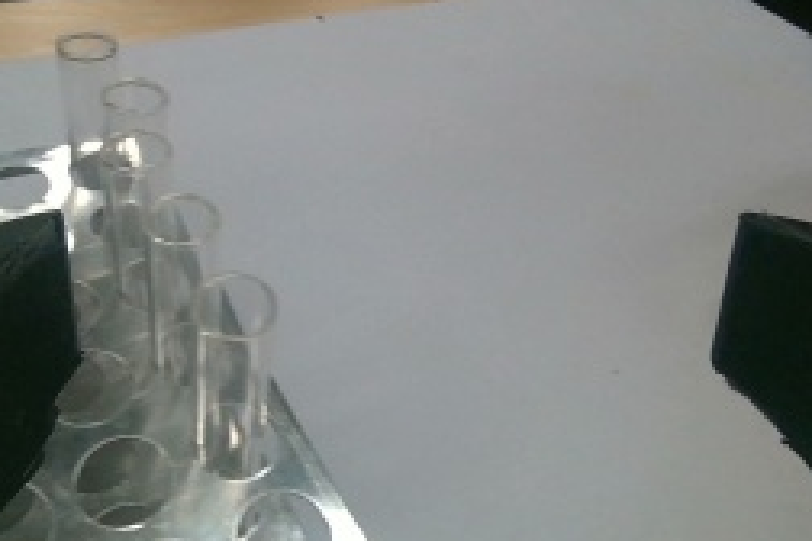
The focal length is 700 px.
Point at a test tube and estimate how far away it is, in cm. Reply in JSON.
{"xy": [243, 365], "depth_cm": 15.7}
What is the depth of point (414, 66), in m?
0.425
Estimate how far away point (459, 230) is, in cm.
32.2
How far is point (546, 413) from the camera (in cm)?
25.5
